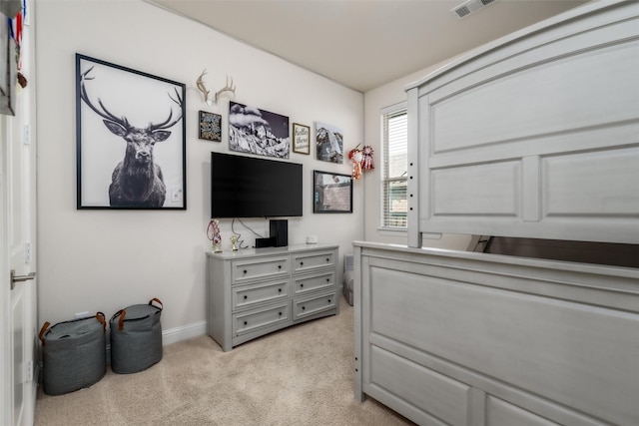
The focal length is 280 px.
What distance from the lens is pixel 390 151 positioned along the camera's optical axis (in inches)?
162

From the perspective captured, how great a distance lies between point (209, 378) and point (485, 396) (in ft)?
5.63

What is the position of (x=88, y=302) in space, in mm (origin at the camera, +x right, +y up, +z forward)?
(-1779, -691, 2145)

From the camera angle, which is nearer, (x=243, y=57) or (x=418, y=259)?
(x=418, y=259)

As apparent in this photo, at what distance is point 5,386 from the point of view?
99 centimetres

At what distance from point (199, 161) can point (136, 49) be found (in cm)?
102

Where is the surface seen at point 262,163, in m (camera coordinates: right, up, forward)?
(-0.62, 0.54, 3.02)

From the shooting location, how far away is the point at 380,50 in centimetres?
325

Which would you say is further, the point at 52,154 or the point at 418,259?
the point at 52,154

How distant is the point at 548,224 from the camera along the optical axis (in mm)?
1056

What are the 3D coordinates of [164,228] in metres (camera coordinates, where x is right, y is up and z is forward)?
(-1.39, -0.14, 2.49)

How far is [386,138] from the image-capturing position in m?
4.16

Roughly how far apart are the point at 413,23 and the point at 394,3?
1.23 ft

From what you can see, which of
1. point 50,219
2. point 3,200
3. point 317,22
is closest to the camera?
point 3,200

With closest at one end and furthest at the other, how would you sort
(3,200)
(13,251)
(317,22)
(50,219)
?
1. (3,200)
2. (13,251)
3. (50,219)
4. (317,22)

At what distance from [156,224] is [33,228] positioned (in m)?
0.76

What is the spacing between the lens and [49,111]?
2.02m

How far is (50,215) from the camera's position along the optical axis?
2014 mm

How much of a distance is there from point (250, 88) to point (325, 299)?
2.49m

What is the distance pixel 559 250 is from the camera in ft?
5.66

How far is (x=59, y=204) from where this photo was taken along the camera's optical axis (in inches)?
80.6

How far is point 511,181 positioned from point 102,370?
2.73 metres

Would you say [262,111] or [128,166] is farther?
[262,111]
